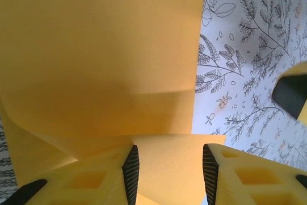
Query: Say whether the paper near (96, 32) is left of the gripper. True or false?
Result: true
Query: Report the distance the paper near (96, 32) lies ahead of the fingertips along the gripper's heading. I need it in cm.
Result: 1.6 cm
